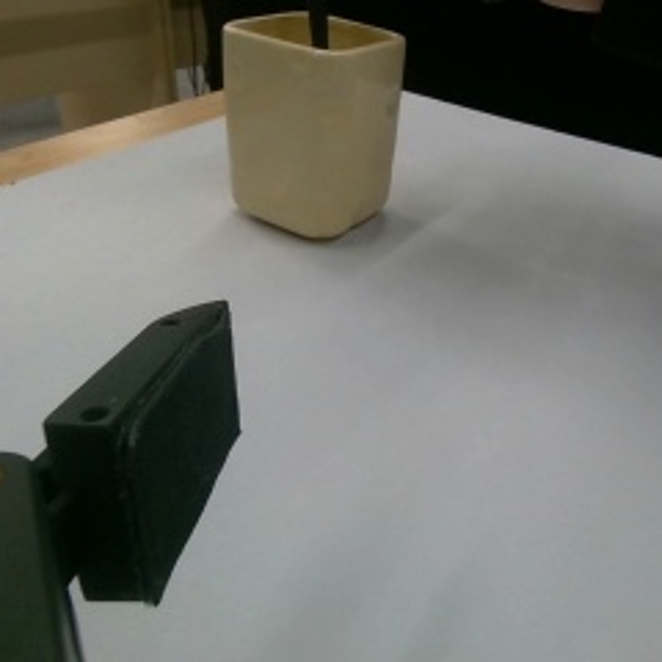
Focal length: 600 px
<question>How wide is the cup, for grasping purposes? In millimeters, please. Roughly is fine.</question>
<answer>97mm</answer>
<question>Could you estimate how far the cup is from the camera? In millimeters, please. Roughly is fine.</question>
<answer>312mm</answer>
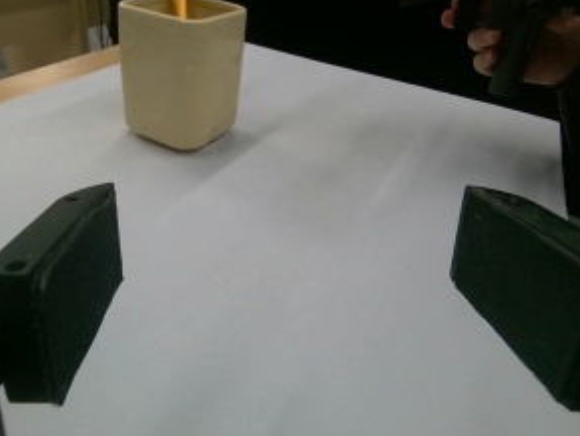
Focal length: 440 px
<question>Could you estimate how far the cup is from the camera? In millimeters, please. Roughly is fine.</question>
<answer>323mm</answer>
